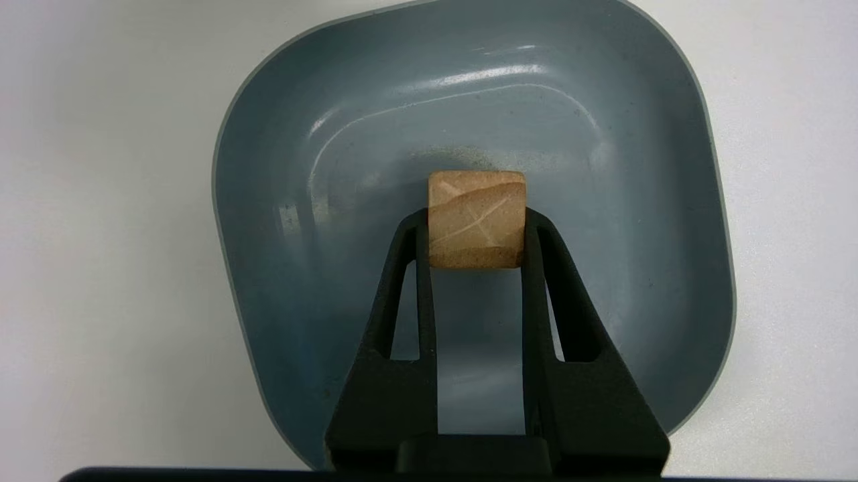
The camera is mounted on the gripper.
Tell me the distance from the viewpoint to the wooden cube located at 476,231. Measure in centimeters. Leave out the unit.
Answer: 11.0
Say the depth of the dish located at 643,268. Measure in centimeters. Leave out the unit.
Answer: 13.6
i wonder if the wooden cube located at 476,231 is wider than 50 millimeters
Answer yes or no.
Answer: No
